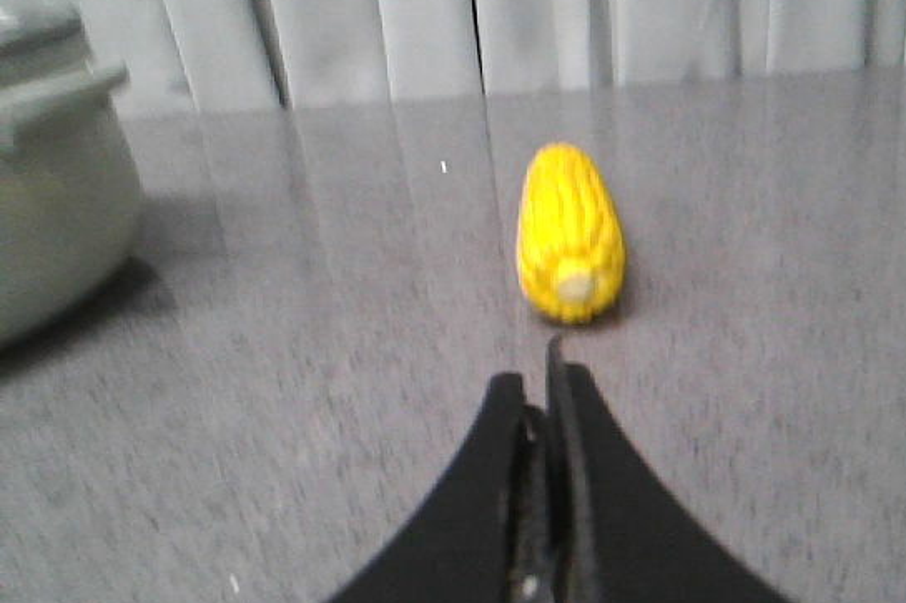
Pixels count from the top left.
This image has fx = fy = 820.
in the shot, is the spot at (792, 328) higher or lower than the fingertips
Higher.
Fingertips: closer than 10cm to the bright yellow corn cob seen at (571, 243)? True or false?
False.
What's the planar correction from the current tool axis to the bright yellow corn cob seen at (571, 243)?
Right: 1.5cm, down: 7.3cm.
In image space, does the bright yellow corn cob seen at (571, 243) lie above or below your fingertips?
Above.
